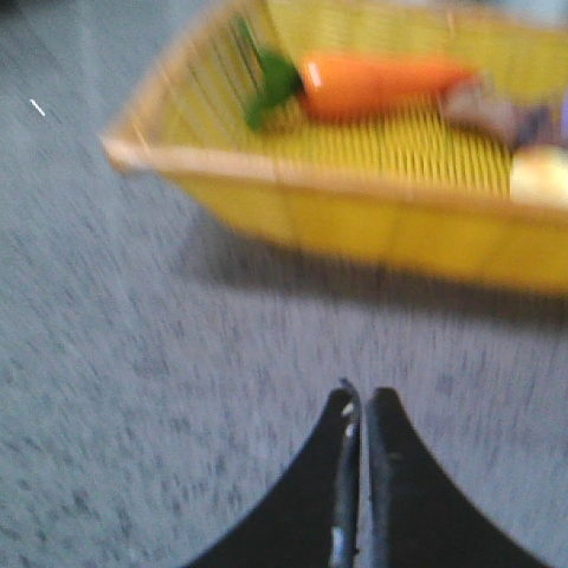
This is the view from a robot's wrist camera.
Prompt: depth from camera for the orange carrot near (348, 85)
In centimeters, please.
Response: 36.6 centimeters.

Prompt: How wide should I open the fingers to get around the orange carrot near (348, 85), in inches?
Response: 1.4 inches.

